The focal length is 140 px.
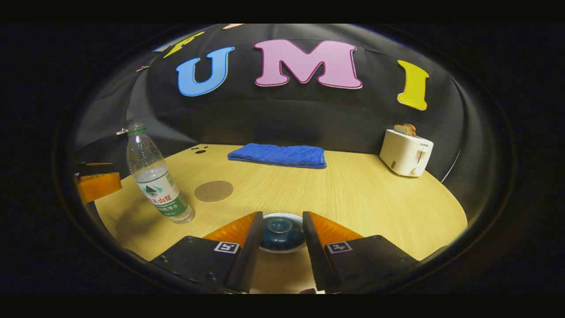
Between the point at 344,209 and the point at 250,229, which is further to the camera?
the point at 344,209

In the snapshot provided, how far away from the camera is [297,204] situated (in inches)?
10.32

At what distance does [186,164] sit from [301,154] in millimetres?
454

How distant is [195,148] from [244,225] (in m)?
0.671

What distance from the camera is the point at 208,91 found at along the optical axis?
40.2 cm

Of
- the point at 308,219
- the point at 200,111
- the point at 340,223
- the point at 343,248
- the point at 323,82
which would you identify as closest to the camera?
the point at 343,248

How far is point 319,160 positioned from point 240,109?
15.36 inches

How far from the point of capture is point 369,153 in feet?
1.724

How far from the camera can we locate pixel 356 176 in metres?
0.362

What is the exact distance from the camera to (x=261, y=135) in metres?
0.563

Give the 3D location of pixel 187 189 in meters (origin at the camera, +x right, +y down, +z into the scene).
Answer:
(-0.253, 0.059, 0.282)

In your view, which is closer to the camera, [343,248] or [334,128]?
[343,248]

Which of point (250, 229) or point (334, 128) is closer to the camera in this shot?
point (250, 229)

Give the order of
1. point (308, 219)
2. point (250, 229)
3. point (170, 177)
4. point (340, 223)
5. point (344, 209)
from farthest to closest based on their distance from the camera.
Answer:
1. point (344, 209)
2. point (340, 223)
3. point (170, 177)
4. point (308, 219)
5. point (250, 229)

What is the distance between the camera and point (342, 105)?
40.0cm

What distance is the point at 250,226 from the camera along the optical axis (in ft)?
0.354

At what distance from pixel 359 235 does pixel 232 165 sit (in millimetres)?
414

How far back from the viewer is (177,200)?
16.4 centimetres

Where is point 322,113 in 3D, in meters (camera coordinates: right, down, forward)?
(0.147, -0.238, 0.445)

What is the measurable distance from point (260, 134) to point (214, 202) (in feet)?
1.319

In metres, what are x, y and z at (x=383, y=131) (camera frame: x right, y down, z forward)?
(0.440, -0.187, 0.423)

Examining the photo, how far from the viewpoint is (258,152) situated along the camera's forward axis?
49.3 cm

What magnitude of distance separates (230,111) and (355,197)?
0.574 metres
